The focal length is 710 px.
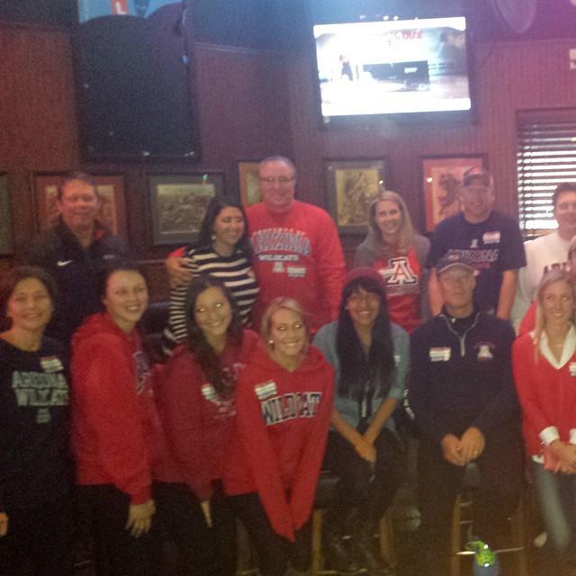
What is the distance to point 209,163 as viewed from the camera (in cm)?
405

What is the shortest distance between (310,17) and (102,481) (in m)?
3.05

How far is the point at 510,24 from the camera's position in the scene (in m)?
4.27

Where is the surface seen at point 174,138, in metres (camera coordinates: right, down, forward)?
(-0.62, -0.82, 3.90)

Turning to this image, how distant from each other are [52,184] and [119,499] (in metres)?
1.86

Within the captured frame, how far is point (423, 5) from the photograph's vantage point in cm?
433

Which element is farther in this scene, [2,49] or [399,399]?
[2,49]

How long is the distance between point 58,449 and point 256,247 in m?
1.31

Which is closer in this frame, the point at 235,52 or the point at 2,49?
the point at 2,49

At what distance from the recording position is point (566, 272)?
2.82m

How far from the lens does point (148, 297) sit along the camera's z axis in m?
2.62

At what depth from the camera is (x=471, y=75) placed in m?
4.31

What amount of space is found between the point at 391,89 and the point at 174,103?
50.7 inches

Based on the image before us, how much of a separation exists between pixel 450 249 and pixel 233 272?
1045 mm

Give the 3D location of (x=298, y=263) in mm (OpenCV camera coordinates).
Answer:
(48, -114, 3287)

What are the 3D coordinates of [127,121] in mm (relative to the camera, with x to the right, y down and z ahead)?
(-844, -872, 3746)

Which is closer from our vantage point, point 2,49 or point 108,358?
point 108,358

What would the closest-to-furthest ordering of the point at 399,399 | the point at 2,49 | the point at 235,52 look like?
1. the point at 399,399
2. the point at 2,49
3. the point at 235,52

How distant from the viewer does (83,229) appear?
285 cm

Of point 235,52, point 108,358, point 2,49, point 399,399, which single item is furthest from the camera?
point 235,52

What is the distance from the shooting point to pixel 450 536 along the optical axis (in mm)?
2762

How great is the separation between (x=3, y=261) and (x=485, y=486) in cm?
246

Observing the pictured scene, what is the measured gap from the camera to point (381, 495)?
2.75 meters
